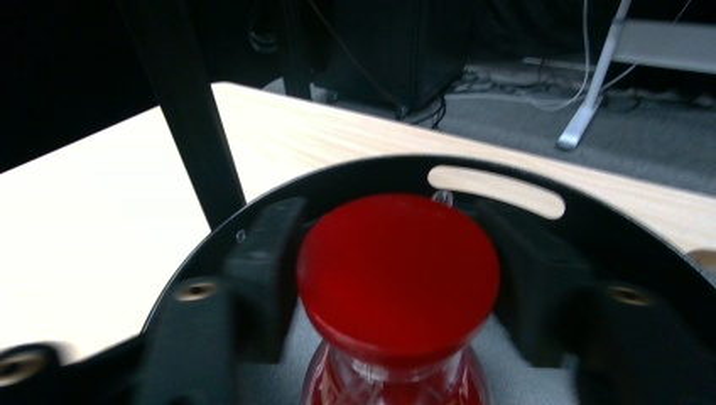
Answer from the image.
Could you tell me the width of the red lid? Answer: About 3.9 centimeters.
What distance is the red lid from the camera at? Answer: About 7.3 centimeters.
